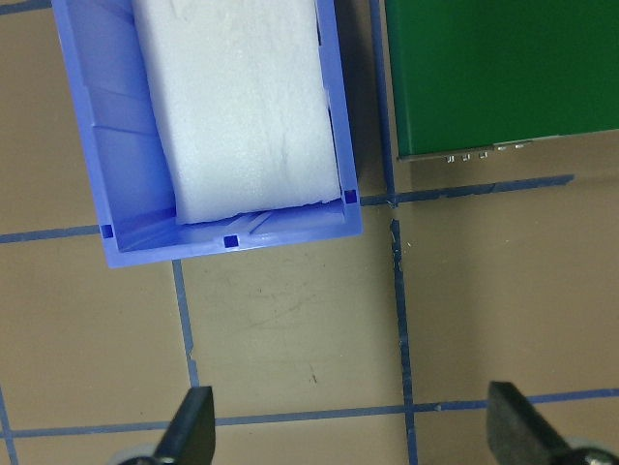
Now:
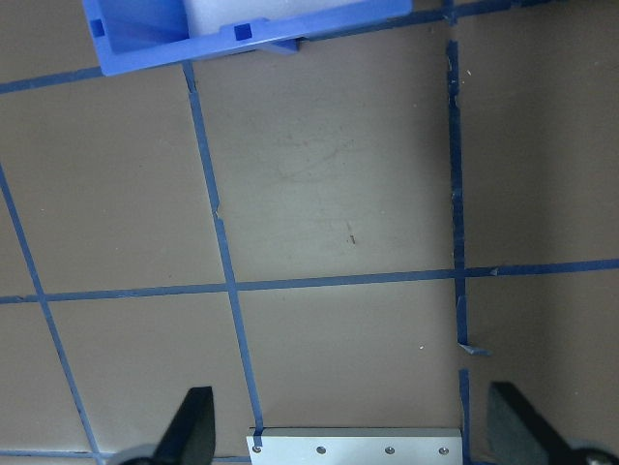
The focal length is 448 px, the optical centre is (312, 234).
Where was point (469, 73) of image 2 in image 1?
[409, 244]
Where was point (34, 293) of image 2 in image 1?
[1, 429]
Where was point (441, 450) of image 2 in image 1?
out of view
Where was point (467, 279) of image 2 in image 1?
[415, 413]
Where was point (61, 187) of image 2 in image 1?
[41, 329]
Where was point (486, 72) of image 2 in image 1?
[422, 244]
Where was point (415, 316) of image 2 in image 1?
[371, 448]
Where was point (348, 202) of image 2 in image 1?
[310, 347]
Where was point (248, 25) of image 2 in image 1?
[235, 236]
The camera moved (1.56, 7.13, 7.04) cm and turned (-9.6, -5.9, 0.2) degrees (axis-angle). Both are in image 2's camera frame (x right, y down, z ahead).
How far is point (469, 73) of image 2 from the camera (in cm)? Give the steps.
Same point in image 1: (409, 244)
Lens distortion: small
Without the rotation = (409, 244) rotated by (9.6, 5.9, -0.2) degrees = (460, 167)
Parallax in y = 167 − 73 = 94 px
Pixels from centre = 167 − 234 = -67 px
Depth = (focal length × move down − pixels from centre × move ahead) / parallax = (448 × 7.13 − (-67) × 7.04) / 94 = (3194.24 − (-471.68)) / 94 = 3665.92 / 94 = 39.0 cm
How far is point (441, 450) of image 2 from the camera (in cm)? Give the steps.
Same point in image 1: out of view, so can't triangulate
Depth by eye ≈ 51.0 cm
